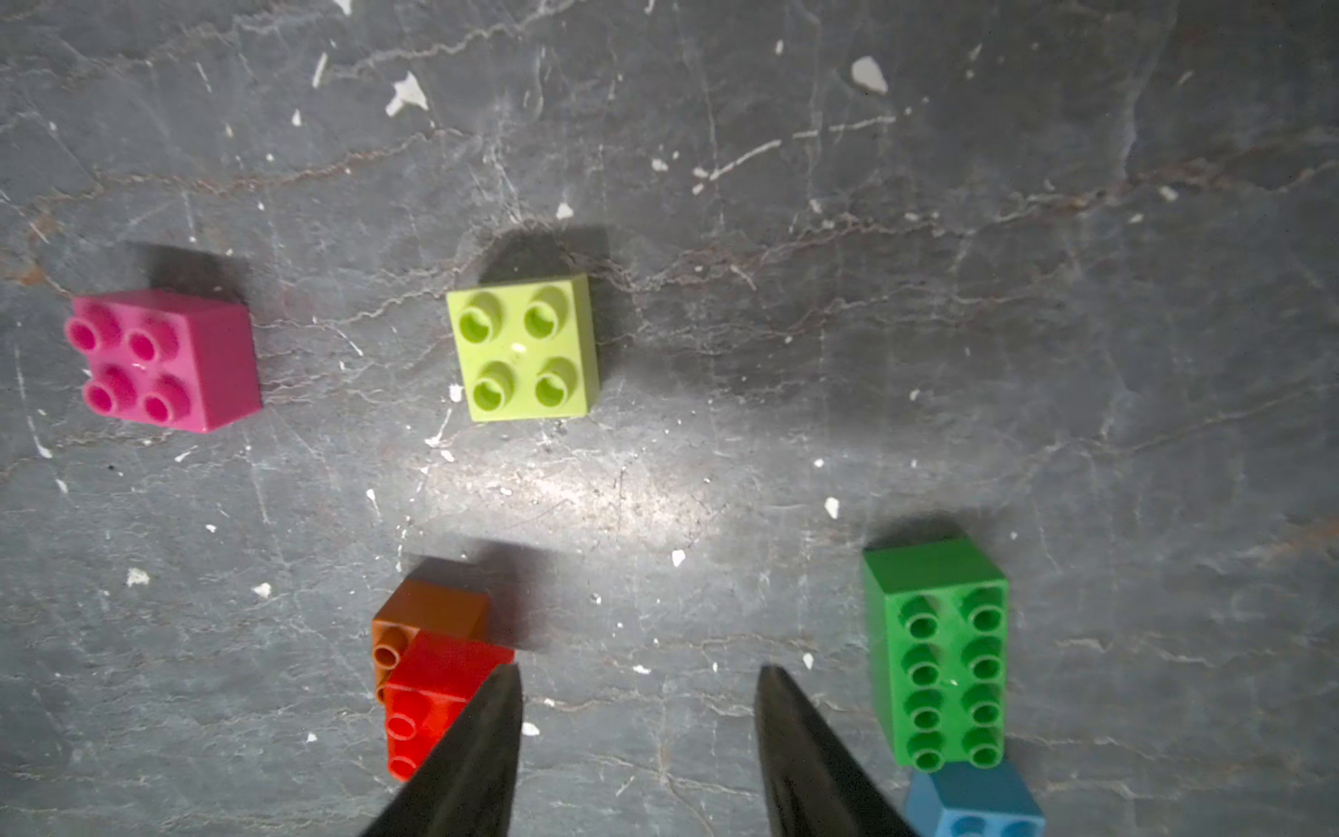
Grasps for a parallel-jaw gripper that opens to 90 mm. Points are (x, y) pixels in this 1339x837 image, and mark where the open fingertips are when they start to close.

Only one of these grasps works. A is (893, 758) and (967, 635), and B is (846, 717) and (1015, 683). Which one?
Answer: B

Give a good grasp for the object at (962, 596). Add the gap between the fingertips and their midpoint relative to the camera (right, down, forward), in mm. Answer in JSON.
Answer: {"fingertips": [[836, 651], [1018, 631]], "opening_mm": 55, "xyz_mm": [90, 67, 151]}

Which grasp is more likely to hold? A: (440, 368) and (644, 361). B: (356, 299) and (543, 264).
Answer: A

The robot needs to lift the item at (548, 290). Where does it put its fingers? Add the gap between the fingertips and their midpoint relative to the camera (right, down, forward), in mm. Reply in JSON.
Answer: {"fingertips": [[444, 349], [634, 335]], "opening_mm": 54, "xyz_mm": [-30, -20, 130]}

